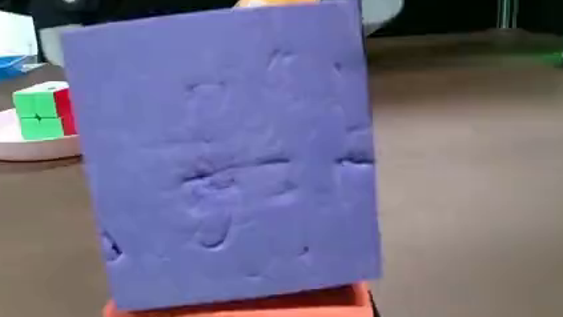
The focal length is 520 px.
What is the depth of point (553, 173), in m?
0.347
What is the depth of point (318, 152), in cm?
9.8
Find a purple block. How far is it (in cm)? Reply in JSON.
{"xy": [225, 120], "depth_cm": 9.6}
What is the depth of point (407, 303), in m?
0.216
